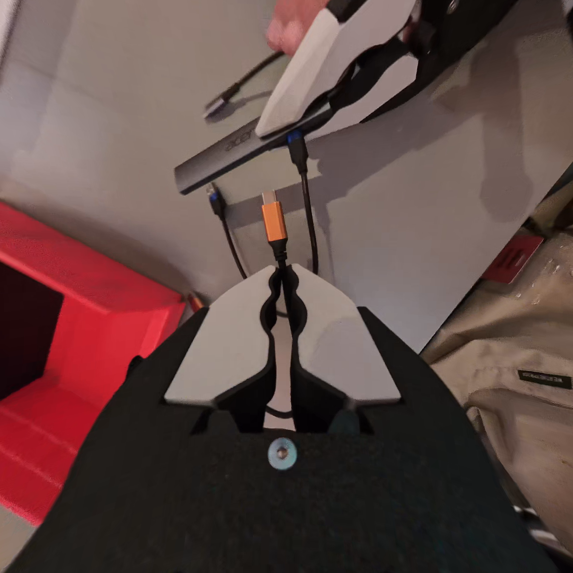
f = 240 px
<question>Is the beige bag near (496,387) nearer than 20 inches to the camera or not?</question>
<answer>yes</answer>
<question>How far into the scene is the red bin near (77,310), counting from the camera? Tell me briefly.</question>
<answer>It's 11.2 inches away.</answer>
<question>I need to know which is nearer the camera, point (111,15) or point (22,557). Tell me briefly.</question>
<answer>Point (22,557) sits closer.</answer>
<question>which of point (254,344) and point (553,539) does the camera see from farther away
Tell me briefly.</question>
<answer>Point (553,539) is deeper.</answer>
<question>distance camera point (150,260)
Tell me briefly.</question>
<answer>10.4 inches or so.</answer>
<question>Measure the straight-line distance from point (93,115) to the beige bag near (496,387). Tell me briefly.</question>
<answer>The distance is about 19.9 inches.</answer>
